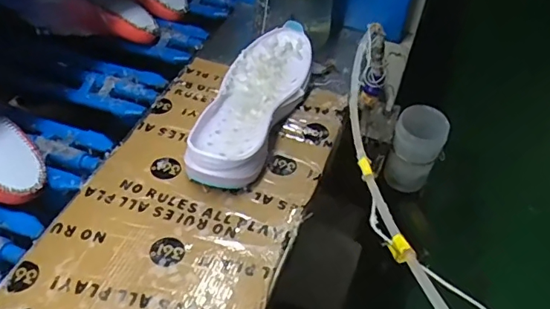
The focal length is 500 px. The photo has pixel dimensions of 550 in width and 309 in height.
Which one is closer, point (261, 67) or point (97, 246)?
point (97, 246)

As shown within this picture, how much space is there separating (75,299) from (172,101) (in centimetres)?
28.6

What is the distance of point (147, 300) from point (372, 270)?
0.809 metres

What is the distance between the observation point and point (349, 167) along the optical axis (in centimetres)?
112.1

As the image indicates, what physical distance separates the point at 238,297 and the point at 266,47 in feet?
1.182

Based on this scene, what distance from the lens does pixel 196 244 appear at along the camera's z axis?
0.507 meters

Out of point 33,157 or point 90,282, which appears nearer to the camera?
point 90,282

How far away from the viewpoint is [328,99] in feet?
2.208

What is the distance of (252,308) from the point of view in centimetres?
46.1

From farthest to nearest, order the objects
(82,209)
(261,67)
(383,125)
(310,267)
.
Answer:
(310,267) → (383,125) → (261,67) → (82,209)

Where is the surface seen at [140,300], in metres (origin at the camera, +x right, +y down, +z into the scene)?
(-0.125, 0.135, 0.461)

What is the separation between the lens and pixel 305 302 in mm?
1187

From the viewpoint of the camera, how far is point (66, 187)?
59.8 centimetres

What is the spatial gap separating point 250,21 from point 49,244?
1.499ft

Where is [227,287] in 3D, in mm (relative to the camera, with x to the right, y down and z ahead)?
(-46, 127, 474)

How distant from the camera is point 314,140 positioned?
62.7 cm

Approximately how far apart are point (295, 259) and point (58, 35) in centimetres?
71.2

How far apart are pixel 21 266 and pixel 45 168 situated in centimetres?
15.2

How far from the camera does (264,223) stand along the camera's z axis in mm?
527

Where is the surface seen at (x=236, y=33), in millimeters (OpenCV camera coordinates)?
(-61, -192, 794)

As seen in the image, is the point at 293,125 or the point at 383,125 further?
the point at 383,125

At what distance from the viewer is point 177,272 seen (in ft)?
1.583

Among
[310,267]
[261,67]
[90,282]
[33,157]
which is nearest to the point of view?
[90,282]
